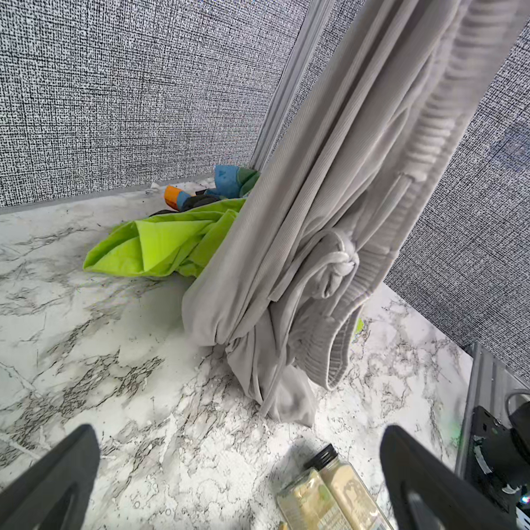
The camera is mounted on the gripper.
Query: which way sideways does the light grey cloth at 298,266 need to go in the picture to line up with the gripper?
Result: left
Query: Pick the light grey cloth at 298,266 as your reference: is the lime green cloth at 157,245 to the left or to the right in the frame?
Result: left
